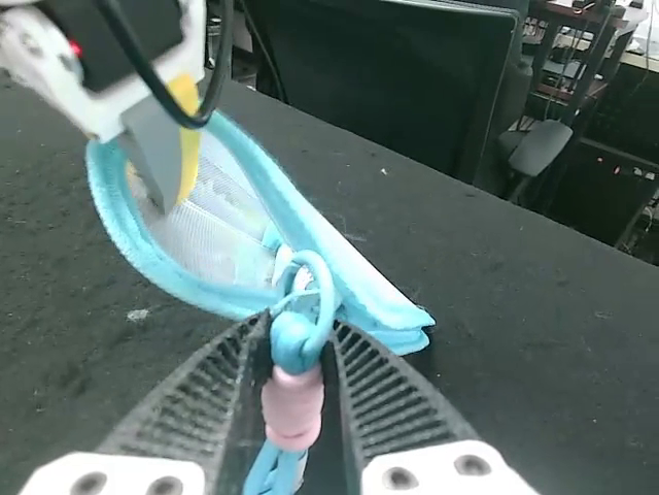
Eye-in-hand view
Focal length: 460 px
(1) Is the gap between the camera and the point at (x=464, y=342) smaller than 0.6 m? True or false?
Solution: True
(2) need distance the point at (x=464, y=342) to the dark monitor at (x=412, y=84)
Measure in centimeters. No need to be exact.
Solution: That's roughly 45 cm.
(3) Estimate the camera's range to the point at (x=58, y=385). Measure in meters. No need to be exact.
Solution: The camera is 0.24 m from the point at (x=58, y=385).
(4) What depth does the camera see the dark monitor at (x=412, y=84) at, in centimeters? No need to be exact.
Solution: Its depth is about 65 cm.
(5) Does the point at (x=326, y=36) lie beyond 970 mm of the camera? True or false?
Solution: False
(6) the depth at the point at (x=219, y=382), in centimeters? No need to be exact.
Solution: Close to 10 cm.
